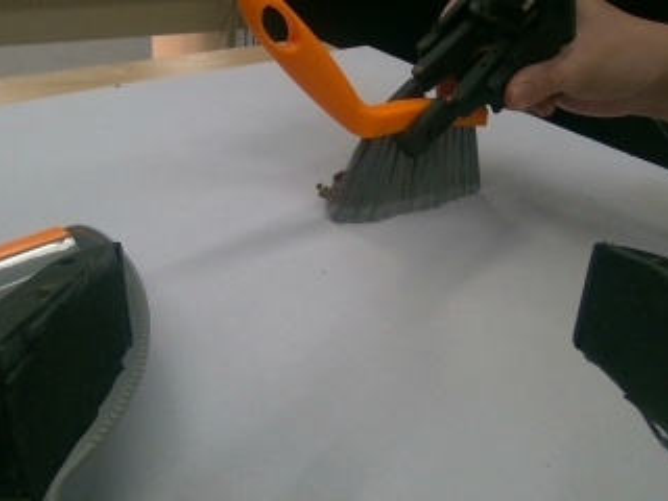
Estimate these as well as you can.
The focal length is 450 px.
I want to know how far the spot at pixel (522, 170) is from the camera. In inches, please. Digits only.
Answer: 17.2
Q: distance between the spot at pixel (222, 318) and the spot at pixel (378, 236)? In inches, please. Digits only.
Answer: 4.9
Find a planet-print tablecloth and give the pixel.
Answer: not in view
Locate the bristles and estimate the distance from the camera (inches).
Answer: (406, 178), 12.8in
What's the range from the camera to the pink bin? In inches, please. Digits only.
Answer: pink bin not visible
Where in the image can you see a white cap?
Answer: no white cap visible
